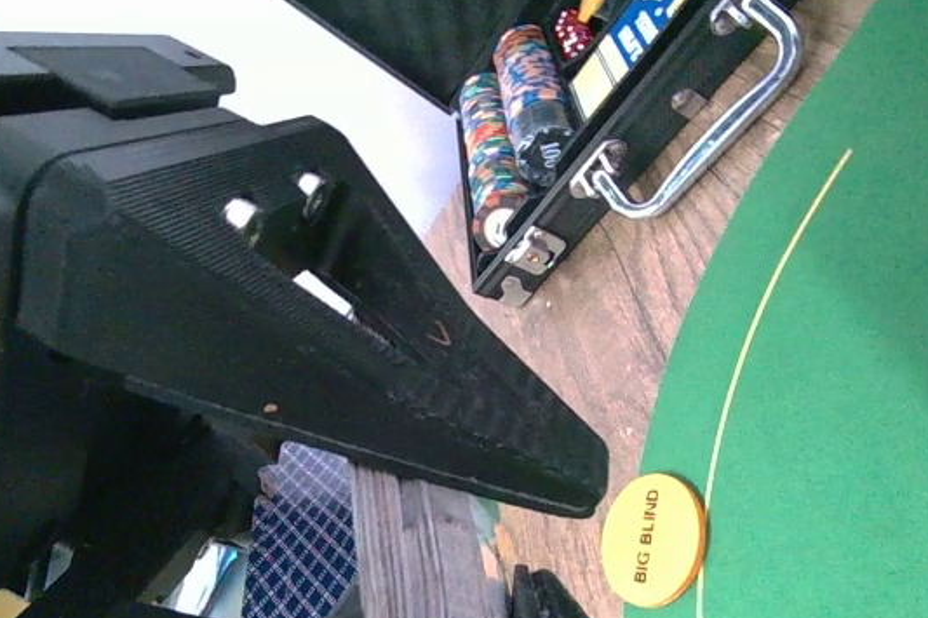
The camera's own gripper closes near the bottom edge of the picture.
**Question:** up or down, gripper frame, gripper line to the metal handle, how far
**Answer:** up: 8.9 cm

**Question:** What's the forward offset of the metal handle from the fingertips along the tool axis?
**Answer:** 24.0 cm

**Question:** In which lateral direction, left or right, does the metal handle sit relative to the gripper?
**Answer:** right

